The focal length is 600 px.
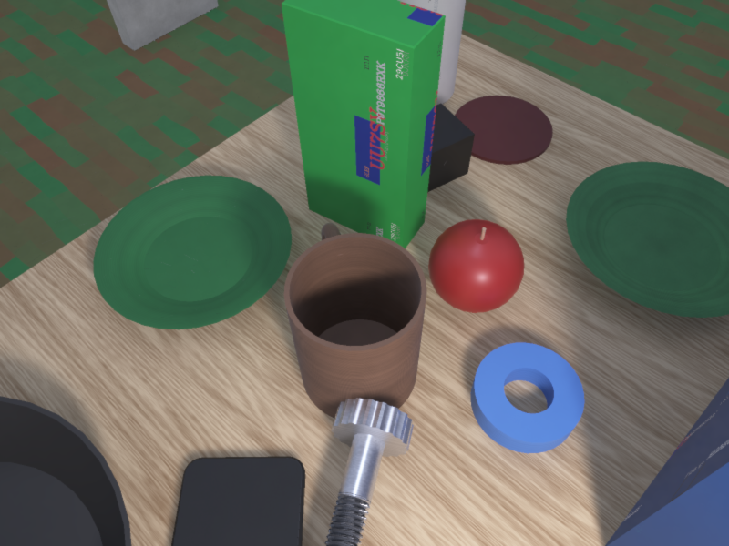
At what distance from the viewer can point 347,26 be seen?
1.118ft

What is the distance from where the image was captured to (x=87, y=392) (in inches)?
16.10

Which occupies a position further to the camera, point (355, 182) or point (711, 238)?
point (711, 238)

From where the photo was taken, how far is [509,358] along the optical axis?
398 mm

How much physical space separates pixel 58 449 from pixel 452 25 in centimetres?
43.7

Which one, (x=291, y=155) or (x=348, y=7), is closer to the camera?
(x=348, y=7)

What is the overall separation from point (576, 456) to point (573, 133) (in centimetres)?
30.9

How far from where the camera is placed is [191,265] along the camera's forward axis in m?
0.467

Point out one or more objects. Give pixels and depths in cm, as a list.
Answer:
- coaster (506, 129): 55.4 cm
- box (365, 109): 38.1 cm
- plate (192, 252): 47.4 cm

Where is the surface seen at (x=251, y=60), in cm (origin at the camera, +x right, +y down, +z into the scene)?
(-32.5, -60.9, 171.2)

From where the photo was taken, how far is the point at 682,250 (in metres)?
0.468

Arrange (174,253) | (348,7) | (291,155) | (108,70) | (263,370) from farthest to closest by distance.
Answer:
1. (108,70)
2. (291,155)
3. (174,253)
4. (263,370)
5. (348,7)

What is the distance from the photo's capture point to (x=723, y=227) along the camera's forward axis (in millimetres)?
474

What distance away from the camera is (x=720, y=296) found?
1.419 feet

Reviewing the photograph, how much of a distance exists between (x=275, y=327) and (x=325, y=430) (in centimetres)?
8.8

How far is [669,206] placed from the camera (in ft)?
1.622

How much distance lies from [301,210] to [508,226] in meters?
0.173

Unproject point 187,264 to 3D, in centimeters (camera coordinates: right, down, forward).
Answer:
(-13.8, -0.7, 46.7)
